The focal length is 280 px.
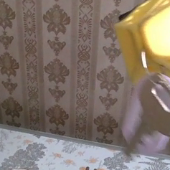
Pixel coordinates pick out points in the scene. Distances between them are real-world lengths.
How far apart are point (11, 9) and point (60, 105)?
282 millimetres

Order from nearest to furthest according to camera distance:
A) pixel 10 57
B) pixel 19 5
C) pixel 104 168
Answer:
pixel 104 168
pixel 19 5
pixel 10 57

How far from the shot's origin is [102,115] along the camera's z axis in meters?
0.758

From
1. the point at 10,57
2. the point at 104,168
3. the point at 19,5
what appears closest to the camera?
the point at 104,168

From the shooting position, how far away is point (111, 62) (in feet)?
2.262

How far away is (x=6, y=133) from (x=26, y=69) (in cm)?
18.1

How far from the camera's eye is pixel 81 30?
0.673 metres

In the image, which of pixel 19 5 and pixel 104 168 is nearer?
pixel 104 168

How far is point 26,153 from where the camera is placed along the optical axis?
67.4 cm

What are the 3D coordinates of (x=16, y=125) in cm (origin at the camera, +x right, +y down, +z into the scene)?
(-21.2, 12.6, 85.0)

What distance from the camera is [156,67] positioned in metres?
0.121

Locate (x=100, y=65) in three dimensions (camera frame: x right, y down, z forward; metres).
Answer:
(0.039, -0.047, 0.699)

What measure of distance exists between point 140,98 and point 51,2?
59.1 cm

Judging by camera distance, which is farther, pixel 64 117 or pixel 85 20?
pixel 64 117

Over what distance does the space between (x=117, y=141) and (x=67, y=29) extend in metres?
0.337

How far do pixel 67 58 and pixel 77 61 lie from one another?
2.5 cm

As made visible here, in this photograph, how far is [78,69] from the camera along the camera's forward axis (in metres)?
0.718

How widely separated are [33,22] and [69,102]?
0.231 metres

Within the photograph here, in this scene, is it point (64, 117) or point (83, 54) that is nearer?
point (83, 54)

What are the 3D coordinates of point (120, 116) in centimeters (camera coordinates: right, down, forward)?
(9.4, 8.5, 74.8)

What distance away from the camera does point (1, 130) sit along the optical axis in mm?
756

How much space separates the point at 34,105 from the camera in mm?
798

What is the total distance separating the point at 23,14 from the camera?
0.690 meters
